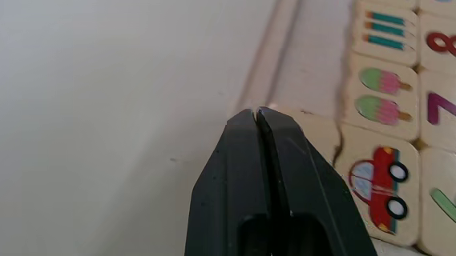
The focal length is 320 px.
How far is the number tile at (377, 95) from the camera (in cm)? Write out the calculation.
Real size: about 2.7 cm
Edges: (346, 88), (417, 105)
Apparent size = sqrt((417 - 346)^2 + (105 - 88)^2) = 73 px
Depth = focal length * real size / apparent size = 320 * 2.7 / 73 = 11.8 cm
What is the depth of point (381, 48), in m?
0.136
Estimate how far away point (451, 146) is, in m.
0.110
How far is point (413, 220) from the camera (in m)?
0.097
